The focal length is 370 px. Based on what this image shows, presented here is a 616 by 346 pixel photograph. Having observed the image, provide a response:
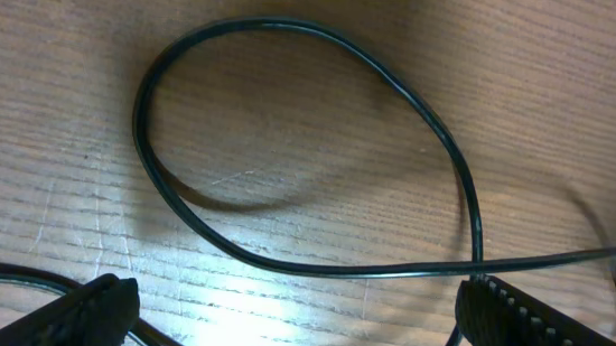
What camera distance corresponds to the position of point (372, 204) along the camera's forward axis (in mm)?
161

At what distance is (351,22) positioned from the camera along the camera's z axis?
145mm

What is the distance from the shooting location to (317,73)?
0.478 ft

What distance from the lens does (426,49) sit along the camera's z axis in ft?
0.503

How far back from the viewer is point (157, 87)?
135mm

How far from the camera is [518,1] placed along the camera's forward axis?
0.158 metres

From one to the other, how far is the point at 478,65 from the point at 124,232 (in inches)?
6.47

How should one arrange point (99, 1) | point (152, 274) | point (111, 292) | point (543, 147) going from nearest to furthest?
1. point (111, 292)
2. point (99, 1)
3. point (152, 274)
4. point (543, 147)

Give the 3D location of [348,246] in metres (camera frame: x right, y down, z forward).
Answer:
(0.018, 0.033, 0.163)

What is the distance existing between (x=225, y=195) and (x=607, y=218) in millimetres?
195

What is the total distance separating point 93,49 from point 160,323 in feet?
0.365

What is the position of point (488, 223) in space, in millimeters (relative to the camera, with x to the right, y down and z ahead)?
(87, 24, 176)

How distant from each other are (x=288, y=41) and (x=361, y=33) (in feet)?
0.099

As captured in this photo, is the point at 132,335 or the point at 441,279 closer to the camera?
the point at 132,335

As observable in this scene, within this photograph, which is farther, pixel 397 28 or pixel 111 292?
pixel 397 28

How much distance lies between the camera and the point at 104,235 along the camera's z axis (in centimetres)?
14.1

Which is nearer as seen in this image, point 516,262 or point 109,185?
point 109,185

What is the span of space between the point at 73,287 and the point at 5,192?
1.73 inches

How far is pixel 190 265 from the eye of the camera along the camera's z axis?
15.0 cm

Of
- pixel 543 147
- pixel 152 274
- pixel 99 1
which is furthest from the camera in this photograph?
pixel 543 147

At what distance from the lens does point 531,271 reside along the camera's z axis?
0.613 feet

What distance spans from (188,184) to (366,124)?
0.253 feet

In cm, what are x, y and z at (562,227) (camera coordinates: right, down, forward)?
(12.9, 2.8, 18.6)
